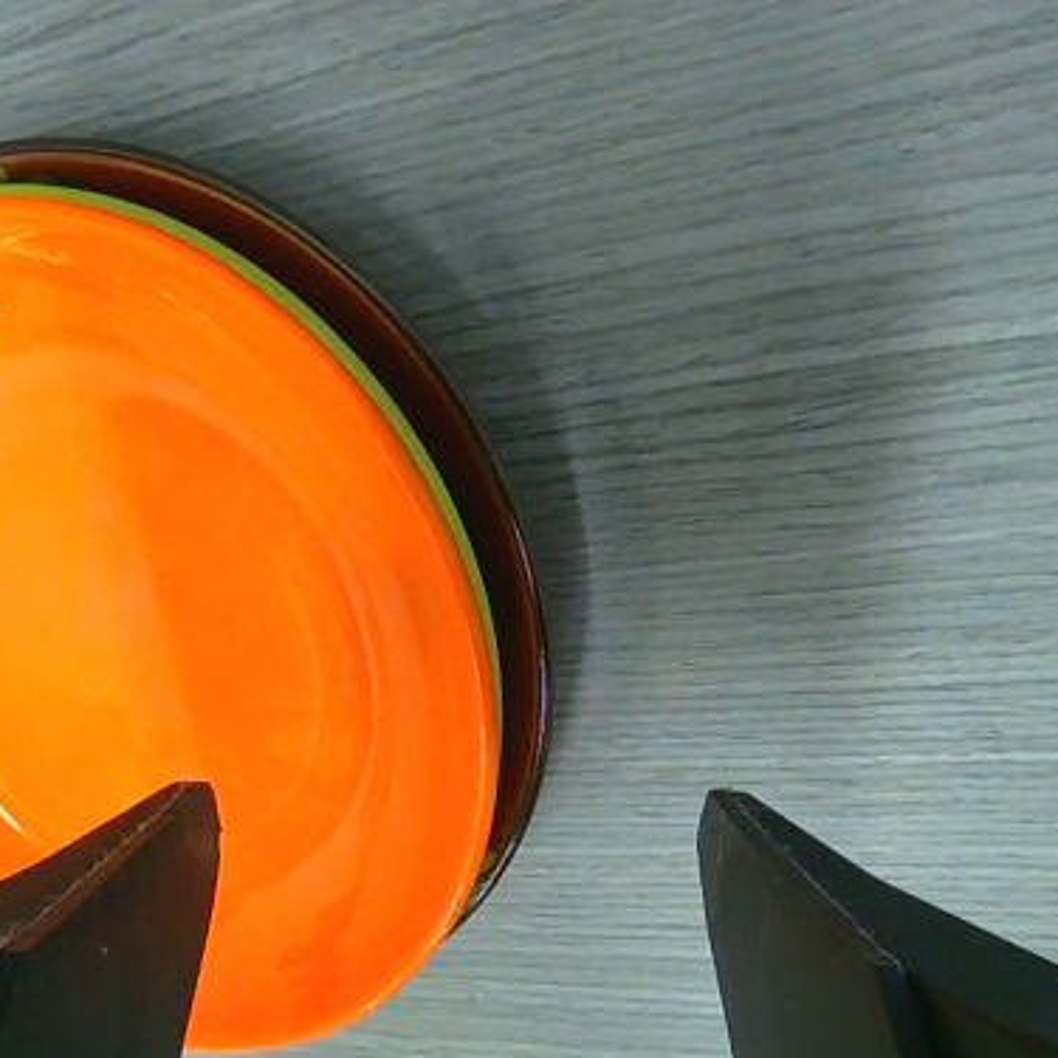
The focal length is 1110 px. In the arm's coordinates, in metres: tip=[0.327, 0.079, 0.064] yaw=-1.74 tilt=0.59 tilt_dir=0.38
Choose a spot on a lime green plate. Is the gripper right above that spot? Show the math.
Lime green plate: pixel (328, 334)
Going straight down, the gripper lands at: (494, 754)
Offset right in the picture: about -0.024 m
Offset up in the picture: about 0.060 m
Picture right, in the arm's axes = (cos(yaw), sin(yaw)) = (cos(-1.74), sin(-1.74)) = (-0.168, -0.986)
Picture up, in the arm's axes = (-sin(yaw), cos(yaw)) = (0.986, -0.168)
Move = offset right * picture right + offset up * picture up = -0.024 * (-0.168, -0.986) + 0.060 * (0.986, -0.168) = (0.063, 0.014) m
Goal = tip + move = (0.327, 0.079) + (0.063, 0.014) = (0.390, 0.093) m
Length of the move = sqrt(0.063^2 + 0.014^2) = 0.065 m
Lined up (within 0.02 m)? 0.065 >= 0.02, so no
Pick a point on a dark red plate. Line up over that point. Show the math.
Dark red plate: pixel (523, 605)
Going straight down, the gripper lands at: (494, 754)
Offset right in the picture: about 0.001 m
Offset up in the picture: about 0.020 m
Picture right, in the arm's axes = (cos(yaw), sin(yaw)) = (cos(-1.74), sin(-1.74)) = (-0.168, -0.986)
Picture up, in the arm's axes = (-sin(yaw), cos(yaw)) = (0.986, -0.168)
Move = offset right * picture right + offset up * picture up = 0.001 * (-0.168, -0.986) + 0.020 * (0.986, -0.168) = (0.020, -0.004) m
Goal = tip + move = (0.327, 0.079) + (0.020, -0.004) = (0.347, 0.075) m
Length of the move = sqrt(0.020^2 + (-0.004)^2) = 0.02040 m
Lined up to begin with (within 0.02 m)? 0.02040 >= 0.02, so no
